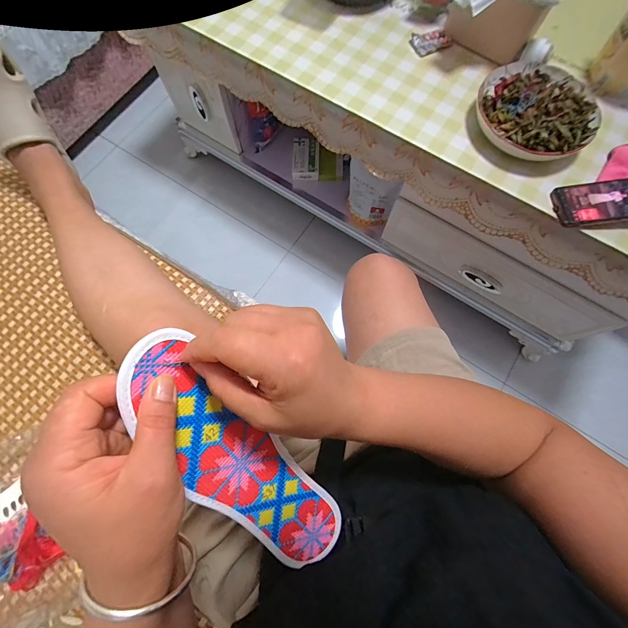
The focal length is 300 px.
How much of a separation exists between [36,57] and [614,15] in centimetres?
138.9

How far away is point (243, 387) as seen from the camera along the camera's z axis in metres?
0.18

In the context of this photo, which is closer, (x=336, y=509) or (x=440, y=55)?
(x=336, y=509)

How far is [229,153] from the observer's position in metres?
1.02

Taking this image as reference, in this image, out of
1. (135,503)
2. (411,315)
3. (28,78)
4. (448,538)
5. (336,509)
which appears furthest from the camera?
(28,78)

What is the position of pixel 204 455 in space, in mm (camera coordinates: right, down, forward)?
(-78, 102, 219)

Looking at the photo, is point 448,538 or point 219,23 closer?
point 448,538

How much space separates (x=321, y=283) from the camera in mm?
974

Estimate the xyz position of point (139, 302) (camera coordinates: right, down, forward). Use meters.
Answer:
(-0.250, -0.016, 0.437)

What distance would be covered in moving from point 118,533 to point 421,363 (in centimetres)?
38.2

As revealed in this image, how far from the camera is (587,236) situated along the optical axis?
1.701ft

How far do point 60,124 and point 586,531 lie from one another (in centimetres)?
156.6

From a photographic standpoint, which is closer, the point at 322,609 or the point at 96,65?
the point at 322,609

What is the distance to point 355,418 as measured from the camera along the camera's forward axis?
0.691 feet

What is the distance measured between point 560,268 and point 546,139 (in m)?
0.24

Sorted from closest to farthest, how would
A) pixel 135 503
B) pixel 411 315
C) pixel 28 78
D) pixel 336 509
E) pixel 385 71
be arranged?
1. pixel 135 503
2. pixel 336 509
3. pixel 411 315
4. pixel 385 71
5. pixel 28 78

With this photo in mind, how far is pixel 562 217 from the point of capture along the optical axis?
51.9 centimetres

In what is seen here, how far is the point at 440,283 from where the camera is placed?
0.92 m

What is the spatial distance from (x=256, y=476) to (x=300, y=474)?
0.04 meters

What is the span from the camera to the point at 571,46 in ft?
2.13

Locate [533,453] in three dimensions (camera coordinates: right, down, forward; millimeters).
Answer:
(183, 116, 254)

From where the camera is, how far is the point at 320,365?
18.0 cm

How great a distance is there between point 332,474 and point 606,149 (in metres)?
0.73
